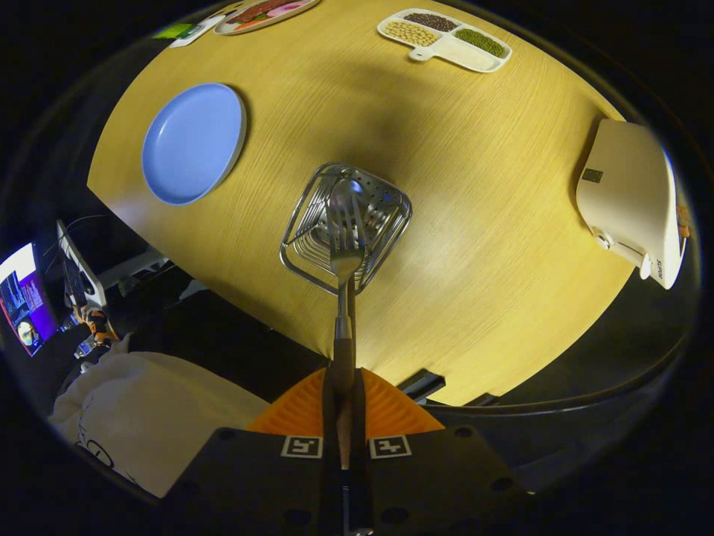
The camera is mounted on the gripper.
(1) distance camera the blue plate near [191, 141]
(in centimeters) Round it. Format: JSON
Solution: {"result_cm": 23}
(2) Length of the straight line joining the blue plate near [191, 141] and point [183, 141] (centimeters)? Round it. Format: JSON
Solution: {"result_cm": 2}
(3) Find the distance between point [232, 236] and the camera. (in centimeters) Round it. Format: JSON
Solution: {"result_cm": 29}
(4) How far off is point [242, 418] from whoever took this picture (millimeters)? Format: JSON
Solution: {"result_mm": 199}
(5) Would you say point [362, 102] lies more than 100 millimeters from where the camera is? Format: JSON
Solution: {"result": true}
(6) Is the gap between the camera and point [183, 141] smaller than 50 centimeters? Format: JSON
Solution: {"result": true}
